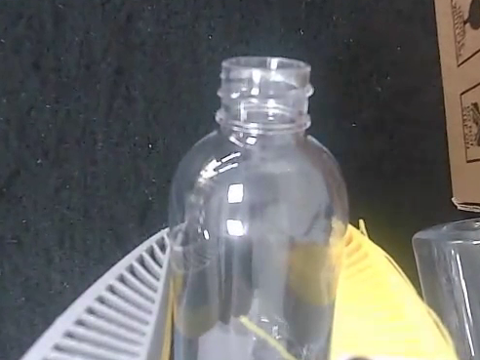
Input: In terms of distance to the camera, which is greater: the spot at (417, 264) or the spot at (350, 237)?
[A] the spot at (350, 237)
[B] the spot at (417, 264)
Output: B
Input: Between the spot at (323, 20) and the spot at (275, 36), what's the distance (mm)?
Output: 19 mm
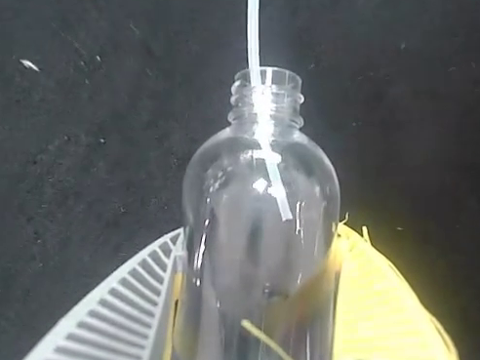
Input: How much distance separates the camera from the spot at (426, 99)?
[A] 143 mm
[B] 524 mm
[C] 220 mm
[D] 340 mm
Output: A
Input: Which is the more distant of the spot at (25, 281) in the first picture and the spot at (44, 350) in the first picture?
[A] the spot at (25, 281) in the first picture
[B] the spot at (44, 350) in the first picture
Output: A
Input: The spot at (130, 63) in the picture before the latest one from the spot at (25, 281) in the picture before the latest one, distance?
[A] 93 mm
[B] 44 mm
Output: A
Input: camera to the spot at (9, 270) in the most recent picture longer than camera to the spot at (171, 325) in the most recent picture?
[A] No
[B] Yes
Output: B
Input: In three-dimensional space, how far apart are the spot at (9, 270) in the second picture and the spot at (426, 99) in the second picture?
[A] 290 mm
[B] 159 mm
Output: B
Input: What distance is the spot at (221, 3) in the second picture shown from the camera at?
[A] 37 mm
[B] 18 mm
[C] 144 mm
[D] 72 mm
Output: C
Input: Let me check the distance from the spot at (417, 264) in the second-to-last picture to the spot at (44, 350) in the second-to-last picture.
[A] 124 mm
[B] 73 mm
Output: A
